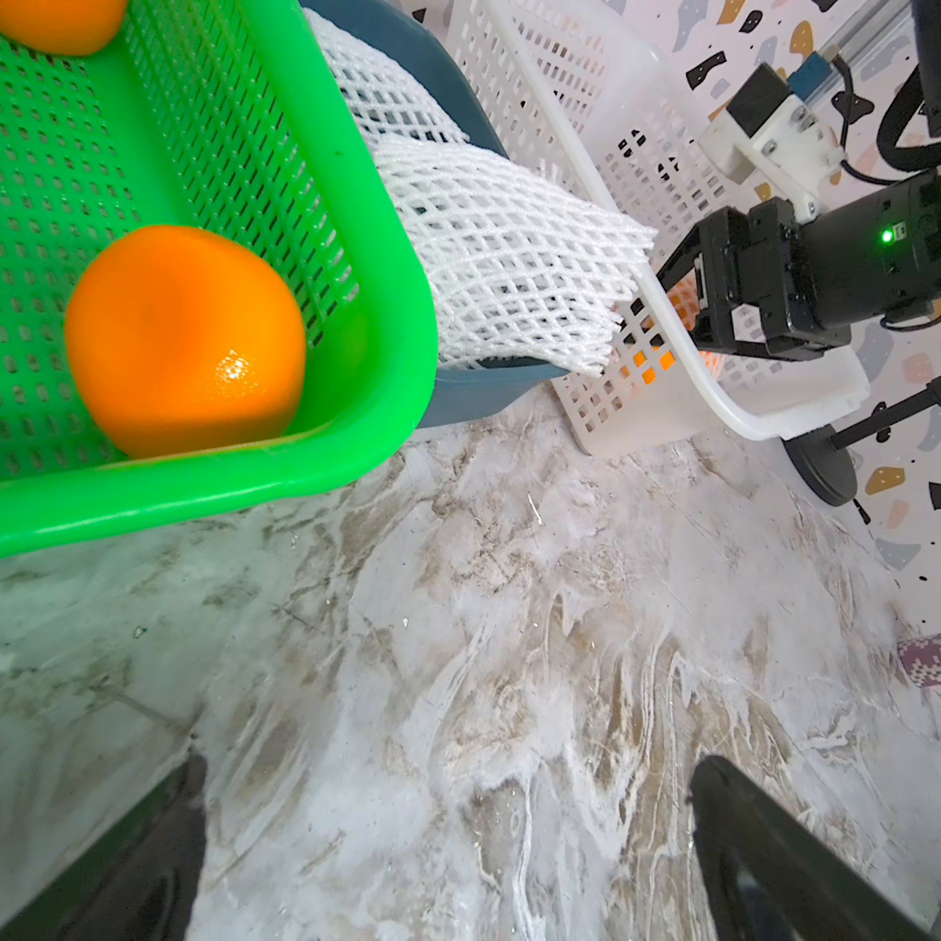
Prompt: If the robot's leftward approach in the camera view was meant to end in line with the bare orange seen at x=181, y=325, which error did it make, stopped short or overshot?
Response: stopped short

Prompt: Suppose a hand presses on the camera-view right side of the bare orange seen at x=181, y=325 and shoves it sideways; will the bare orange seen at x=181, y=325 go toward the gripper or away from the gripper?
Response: away from the gripper

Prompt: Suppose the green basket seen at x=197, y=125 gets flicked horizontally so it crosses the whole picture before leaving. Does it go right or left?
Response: right

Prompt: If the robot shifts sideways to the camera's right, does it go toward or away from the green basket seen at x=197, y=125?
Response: away from

